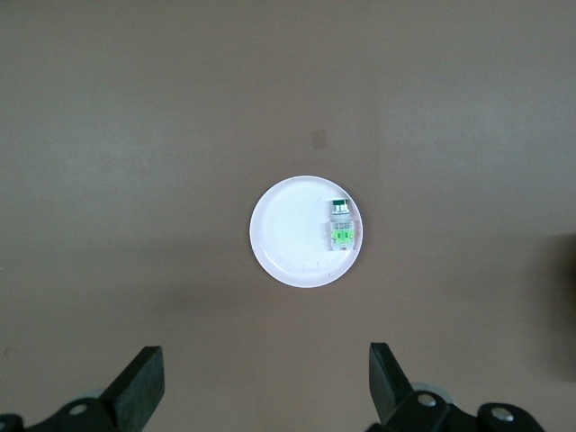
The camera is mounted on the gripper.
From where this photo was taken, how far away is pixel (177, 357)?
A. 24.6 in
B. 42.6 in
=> A
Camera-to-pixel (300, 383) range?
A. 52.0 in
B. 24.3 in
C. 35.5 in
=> B
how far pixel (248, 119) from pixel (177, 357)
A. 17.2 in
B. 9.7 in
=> A
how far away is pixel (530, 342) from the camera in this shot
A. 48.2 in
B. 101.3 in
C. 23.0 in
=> C
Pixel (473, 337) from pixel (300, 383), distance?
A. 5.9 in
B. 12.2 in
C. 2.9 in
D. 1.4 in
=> B
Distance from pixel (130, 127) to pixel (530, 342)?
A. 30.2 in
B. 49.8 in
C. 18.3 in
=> A
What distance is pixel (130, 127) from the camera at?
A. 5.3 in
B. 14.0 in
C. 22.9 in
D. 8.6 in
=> C
